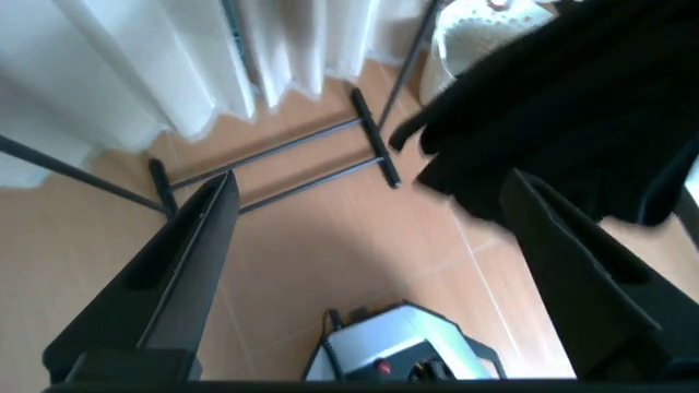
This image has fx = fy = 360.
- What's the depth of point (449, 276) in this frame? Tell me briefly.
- Point (449, 276) has a depth from the camera of 1232 mm.
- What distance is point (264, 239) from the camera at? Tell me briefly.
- The range from the camera to point (264, 239) is 1206 mm.
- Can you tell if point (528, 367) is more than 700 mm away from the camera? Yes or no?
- yes
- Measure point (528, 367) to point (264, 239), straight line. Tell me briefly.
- Point (528, 367) and point (264, 239) sit about 985 mm from each other.
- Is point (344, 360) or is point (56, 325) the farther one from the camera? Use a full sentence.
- Of point (344, 360) and point (56, 325), the one sitting further away is point (56, 325).
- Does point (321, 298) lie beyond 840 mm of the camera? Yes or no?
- yes
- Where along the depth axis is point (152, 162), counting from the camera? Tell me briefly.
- The camera depth at point (152, 162) is 1199 mm.
